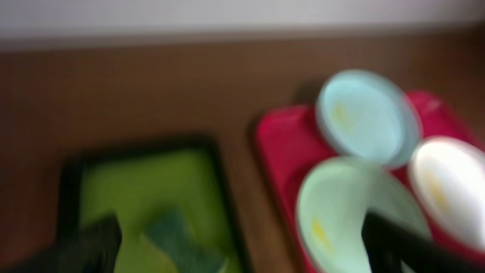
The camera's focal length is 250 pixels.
Seen from the camera, the dark green tray at (152, 189) lies at a depth of 0.344 m.
To reach the dark green tray at (152, 189), the hand has to go left.
